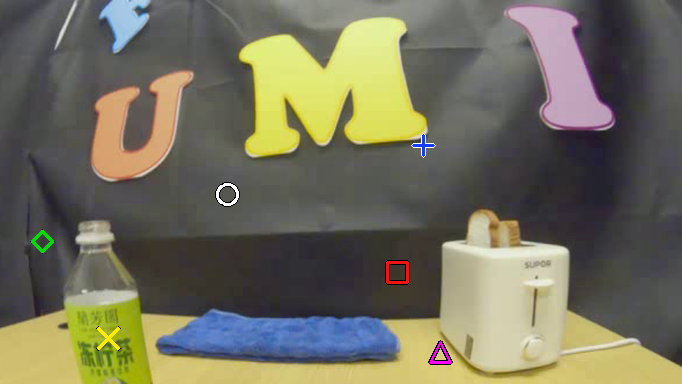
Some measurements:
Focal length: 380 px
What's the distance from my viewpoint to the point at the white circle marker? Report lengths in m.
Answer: 0.708
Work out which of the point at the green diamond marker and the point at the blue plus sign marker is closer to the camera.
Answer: point at the blue plus sign marker
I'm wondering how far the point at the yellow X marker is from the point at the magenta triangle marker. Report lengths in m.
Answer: 0.422
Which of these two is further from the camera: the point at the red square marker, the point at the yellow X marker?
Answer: point at the red square marker
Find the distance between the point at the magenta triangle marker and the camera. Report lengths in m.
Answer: 0.454
